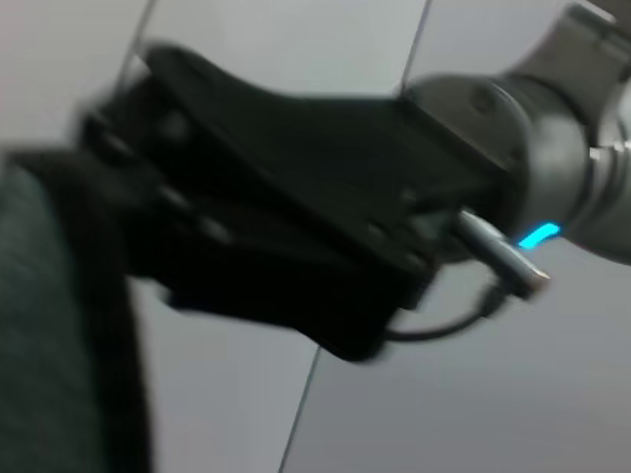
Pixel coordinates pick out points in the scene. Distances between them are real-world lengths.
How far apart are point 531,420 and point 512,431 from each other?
0.019m

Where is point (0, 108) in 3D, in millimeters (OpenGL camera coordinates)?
(-192, 78, -553)

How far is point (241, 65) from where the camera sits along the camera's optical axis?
28.53 inches

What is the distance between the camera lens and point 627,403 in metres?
0.788

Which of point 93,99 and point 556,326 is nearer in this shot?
point 93,99

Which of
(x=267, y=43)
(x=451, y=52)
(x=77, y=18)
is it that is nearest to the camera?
(x=77, y=18)

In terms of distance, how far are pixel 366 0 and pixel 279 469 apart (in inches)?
17.99

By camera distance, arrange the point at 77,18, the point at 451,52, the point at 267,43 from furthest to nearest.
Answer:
the point at 451,52 → the point at 267,43 → the point at 77,18

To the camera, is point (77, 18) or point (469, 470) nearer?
point (77, 18)

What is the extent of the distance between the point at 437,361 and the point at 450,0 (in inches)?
15.18

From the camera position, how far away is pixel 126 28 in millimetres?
626

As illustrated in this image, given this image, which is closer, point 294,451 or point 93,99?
point 93,99

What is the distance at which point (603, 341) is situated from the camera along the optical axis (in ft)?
2.661

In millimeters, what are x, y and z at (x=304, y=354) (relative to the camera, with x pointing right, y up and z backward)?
(-11, -116, -877)

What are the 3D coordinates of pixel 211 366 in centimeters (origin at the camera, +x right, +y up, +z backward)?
(-8.8, -11.0, -76.0)

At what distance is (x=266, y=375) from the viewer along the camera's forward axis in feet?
2.720

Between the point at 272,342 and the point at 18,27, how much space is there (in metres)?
0.380

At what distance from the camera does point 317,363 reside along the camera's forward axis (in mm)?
888

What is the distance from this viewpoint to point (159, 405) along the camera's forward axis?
0.715 meters

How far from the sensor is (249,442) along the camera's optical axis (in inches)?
32.37

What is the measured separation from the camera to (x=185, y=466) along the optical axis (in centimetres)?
74.9

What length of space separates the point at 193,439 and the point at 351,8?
417 mm

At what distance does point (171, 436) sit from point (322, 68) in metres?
0.349
